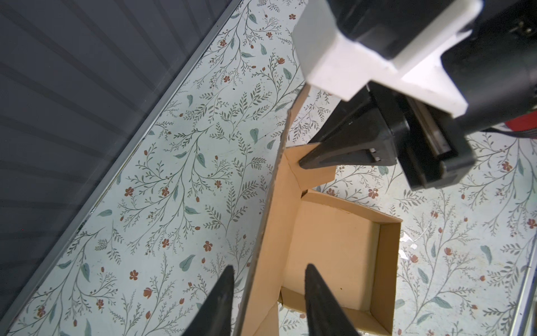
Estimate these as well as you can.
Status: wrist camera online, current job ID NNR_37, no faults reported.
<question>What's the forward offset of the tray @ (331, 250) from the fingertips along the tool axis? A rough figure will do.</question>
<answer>Around 154 millimetres.</answer>
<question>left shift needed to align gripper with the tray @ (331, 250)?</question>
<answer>No.</answer>
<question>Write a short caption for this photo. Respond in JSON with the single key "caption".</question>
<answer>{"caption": "A black and white robot gripper at an open cardboard box on a floral cloth"}</answer>
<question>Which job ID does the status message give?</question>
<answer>The job ID is NNR_37.</answer>
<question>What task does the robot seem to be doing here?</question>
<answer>It seems to be handling the flaps of a cardboard box, perhaps to open or close it.</answer>
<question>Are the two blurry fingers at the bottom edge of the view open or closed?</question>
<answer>They are open, with a gap between them.</answer>
